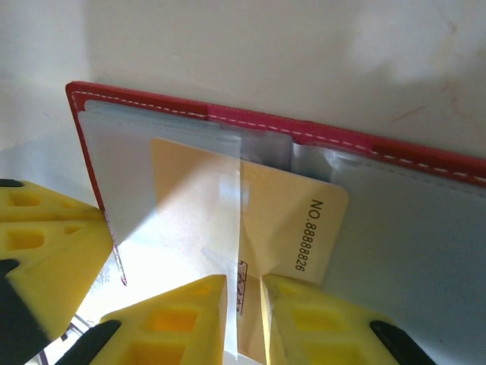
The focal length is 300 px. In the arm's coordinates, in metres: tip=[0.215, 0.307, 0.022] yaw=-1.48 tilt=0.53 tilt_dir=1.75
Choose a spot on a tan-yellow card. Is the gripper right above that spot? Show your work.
Tan-yellow card: at (281, 213)
Going straight down, the gripper lands at: (249, 284)
Gap right in the picture ≈ 0.009 m
Gap up in the picture ≈ 0.030 m
Picture right, in the arm's axes = (cos(yaw), sin(yaw)) = (cos(-1.48), sin(-1.48)) = (0.091, -0.996)
Picture up, in the arm's axes = (-sin(yaw), cos(yaw)) = (0.996, 0.091)
Move = gap right · picture right + gap up · picture up = 0.009 · (0.091, -0.996) + 0.030 · (0.996, 0.091) = (0.031, -0.006) m
New position = tip + move = (0.215, 0.307) + (0.031, -0.006) = (0.246, 0.301) m
Length of the move = √(0.031² + (-0.006)²) = 0.032 m
Lined up (within 0.02 m)? 0.032 ≥ 0.02, so no
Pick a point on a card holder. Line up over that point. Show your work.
Card holder: at (395, 156)
Going straight down, the gripper lands at: (249, 284)
Gap right in the picture ≈ 0.031 m
Gap up in the picture ≈ 0.049 m
Picture right, in the arm's axes = (cos(yaw), sin(yaw)) = (cos(-1.48), sin(-1.48)) = (0.091, -0.996)
Picture up, in the arm's axes = (-sin(yaw), cos(yaw)) = (0.996, 0.091)
Move = gap right · picture right + gap up · picture up = 0.031 · (0.091, -0.996) + 0.049 · (0.996, 0.091) = (0.052, -0.026) m
New position = tip + move = (0.215, 0.307) + (0.052, -0.026) = (0.267, 0.281) m
Length of the move = √(0.052² + (-0.026)²) = 0.058 m
Already lined up (within 0.02 m)? 0.058 ≥ 0.02, so no
